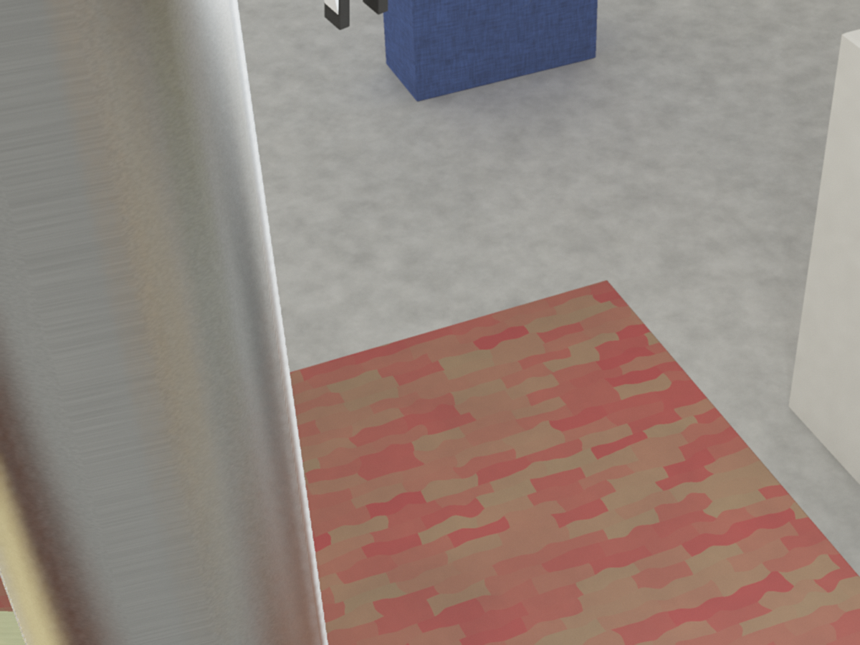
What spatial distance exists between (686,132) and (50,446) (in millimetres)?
2928

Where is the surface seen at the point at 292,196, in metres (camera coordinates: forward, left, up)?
(3.039, 0.267, 0.243)

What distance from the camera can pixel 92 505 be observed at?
34.2cm

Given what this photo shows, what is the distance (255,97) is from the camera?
333.8cm

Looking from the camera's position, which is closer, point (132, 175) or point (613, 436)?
point (132, 175)

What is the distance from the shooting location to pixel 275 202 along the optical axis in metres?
3.02

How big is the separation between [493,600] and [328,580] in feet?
0.37

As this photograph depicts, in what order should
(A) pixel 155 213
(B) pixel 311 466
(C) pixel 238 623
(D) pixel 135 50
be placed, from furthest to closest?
(B) pixel 311 466, (C) pixel 238 623, (A) pixel 155 213, (D) pixel 135 50

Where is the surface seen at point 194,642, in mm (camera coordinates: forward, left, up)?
(383, 57, -78)

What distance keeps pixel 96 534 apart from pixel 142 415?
3.8 centimetres

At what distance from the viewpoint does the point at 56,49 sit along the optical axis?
0.27 m

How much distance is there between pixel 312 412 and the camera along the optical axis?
1.19 meters

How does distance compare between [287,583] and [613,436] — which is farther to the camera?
[613,436]

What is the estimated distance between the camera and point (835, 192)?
221.6cm

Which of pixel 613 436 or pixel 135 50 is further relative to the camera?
pixel 613 436

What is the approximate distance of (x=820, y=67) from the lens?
10.985ft

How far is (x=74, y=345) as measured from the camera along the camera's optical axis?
31.1 cm

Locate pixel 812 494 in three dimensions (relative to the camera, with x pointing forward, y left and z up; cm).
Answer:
(236.5, -57.6, -25.9)

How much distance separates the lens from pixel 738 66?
336.5cm

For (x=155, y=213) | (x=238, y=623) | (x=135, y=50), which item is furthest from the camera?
(x=238, y=623)

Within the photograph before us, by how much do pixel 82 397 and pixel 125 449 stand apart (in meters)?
0.02

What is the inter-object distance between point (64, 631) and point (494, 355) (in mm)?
870

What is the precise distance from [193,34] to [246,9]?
3452 mm
